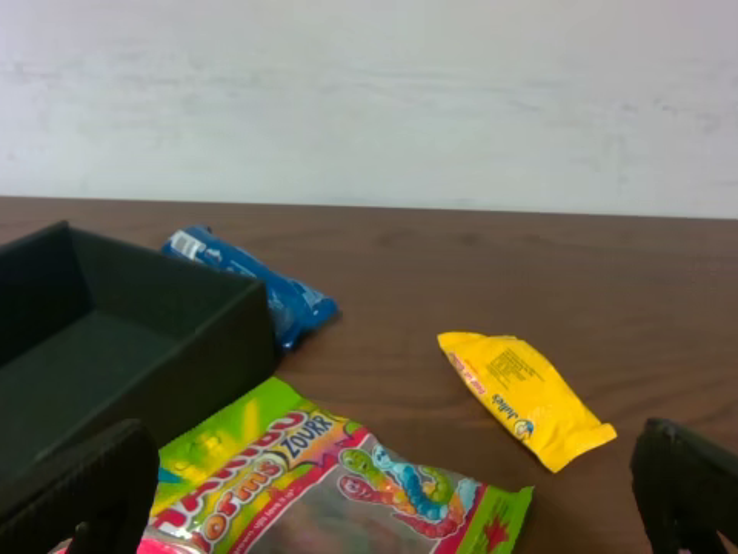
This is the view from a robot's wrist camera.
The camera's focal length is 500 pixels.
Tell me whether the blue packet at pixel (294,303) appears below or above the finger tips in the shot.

above

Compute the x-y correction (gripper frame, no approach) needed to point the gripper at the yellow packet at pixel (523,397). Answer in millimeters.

right 84, down 128

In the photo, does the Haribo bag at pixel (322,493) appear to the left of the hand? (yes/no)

yes

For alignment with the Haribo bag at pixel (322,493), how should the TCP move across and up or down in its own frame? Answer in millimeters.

left 33, down 129

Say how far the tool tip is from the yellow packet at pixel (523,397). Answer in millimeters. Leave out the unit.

236

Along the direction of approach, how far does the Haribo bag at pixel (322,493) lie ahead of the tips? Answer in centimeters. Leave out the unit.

10.7

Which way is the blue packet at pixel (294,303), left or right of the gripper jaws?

left

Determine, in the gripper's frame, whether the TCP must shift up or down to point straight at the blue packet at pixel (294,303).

down

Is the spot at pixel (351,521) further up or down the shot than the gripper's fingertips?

down

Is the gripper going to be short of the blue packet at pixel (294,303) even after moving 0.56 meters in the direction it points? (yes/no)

no

